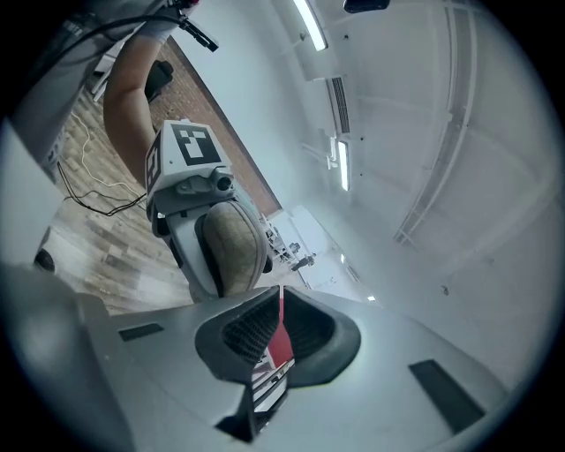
**What depth would a depth sensor at the camera report for the surface at (222, 122) in centimetres?**
240

**which one closer to camera, the surface at (271, 131) or the surface at (372, 112)?**
surface at (372, 112)

**Could you check which is nearer to the camera, the surface at (262, 170) or the surface at (230, 109)?**
surface at (230, 109)

**does the surface at (344, 168) exceed 500 cm in distance from the camera
Reply YES or NO.**
NO

**How long would a straight line from the surface at (344, 168) to the surface at (271, 131) be in centimetres?**
194

